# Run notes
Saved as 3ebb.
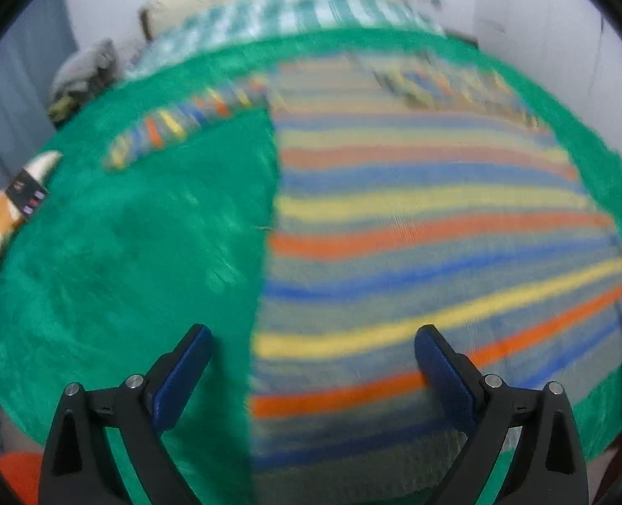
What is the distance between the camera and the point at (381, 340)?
About 10.6 cm.
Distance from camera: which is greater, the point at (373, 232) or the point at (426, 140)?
The point at (426, 140).
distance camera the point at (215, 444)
About 8.8 cm.
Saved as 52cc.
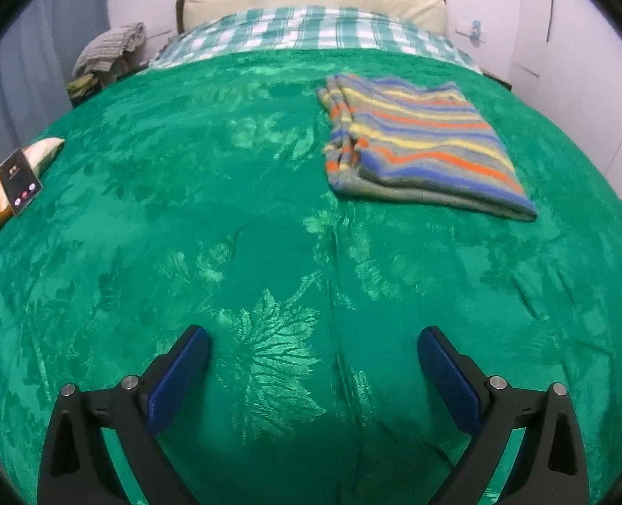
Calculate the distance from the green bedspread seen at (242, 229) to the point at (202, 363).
About 8.7 cm.
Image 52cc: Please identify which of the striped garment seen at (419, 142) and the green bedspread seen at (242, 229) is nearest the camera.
The green bedspread.
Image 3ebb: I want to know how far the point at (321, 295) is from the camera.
About 12.0 cm.
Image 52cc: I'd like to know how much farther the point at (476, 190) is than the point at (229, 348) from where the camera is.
About 5.2 cm.
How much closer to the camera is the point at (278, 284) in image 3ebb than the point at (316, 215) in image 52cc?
4.0 cm.
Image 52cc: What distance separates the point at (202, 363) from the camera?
About 9.8 cm.
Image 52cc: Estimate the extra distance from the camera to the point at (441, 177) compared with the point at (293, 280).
About 3.2 cm.
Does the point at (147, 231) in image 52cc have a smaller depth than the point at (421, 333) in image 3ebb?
No.
